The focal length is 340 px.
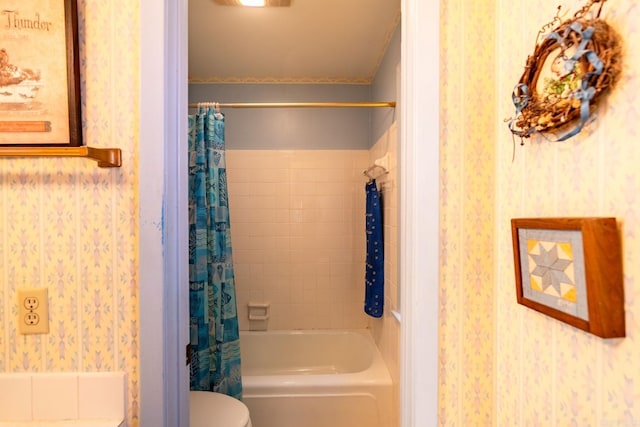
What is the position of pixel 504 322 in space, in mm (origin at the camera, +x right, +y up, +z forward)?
(438, -259, 808)

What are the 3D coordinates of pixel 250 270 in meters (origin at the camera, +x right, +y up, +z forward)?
(-0.57, -0.47, 2.78)

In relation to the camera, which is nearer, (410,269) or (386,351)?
(410,269)

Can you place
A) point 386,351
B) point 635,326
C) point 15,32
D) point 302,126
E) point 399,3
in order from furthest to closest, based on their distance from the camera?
point 302,126 → point 386,351 → point 399,3 → point 15,32 → point 635,326

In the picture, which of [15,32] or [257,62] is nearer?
[15,32]

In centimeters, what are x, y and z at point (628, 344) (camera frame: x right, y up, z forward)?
(45, -19, 50)

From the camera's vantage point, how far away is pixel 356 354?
2645 mm

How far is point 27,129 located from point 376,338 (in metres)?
2.25

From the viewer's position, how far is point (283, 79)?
2699 mm

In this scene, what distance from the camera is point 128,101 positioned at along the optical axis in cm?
89

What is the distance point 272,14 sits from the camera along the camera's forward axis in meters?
1.81

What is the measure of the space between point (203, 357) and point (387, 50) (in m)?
2.14

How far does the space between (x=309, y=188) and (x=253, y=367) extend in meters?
1.50

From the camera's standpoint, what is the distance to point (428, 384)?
0.91 meters

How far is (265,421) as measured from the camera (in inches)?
76.6

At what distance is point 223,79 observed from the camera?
2.70m

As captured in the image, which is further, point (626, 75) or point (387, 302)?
point (387, 302)

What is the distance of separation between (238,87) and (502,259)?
246cm

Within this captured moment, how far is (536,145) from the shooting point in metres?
0.69

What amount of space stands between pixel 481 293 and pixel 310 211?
1955mm

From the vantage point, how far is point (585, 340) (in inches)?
22.5

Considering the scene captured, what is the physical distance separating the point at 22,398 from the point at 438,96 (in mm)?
1324

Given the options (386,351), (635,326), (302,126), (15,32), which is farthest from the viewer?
(302,126)
